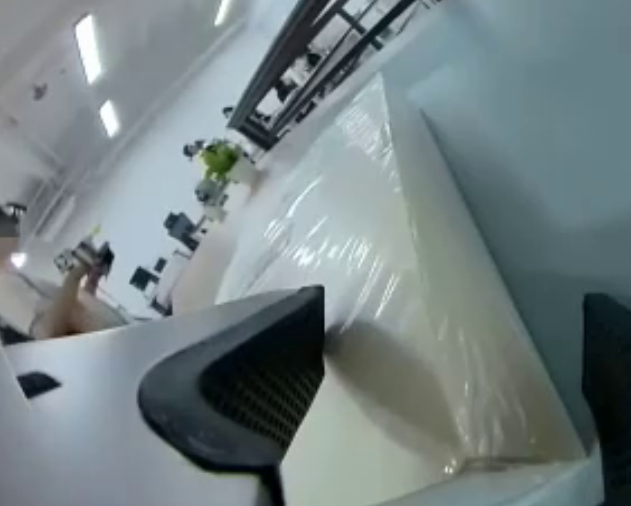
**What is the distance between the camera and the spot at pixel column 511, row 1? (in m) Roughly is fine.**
0.25

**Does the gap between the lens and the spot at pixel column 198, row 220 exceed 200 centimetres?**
yes

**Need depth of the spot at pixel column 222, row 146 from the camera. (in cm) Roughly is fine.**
121

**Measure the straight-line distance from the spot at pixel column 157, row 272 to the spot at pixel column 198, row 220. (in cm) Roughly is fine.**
97

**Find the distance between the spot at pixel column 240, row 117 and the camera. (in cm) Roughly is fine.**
160

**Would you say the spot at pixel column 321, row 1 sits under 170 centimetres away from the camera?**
yes

